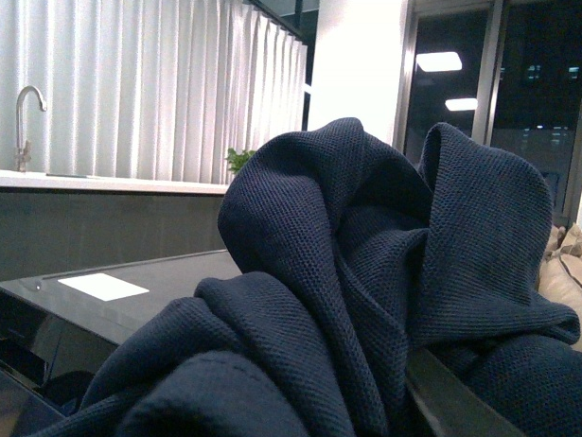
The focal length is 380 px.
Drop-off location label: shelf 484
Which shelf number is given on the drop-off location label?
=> The label gives shelf number 484.
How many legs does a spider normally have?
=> Eight legs.
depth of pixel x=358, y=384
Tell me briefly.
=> About 6.5 centimetres from the camera.
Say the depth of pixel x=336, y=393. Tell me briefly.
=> I'd estimate 6.2 centimetres.
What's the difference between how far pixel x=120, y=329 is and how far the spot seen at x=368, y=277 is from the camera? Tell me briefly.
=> The gap is 34.4 centimetres.
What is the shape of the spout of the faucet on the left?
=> Curved, like a hook.
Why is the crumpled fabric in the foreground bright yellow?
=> It is dark navy blue, not yellow.
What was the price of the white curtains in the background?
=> The photo cannot show that.
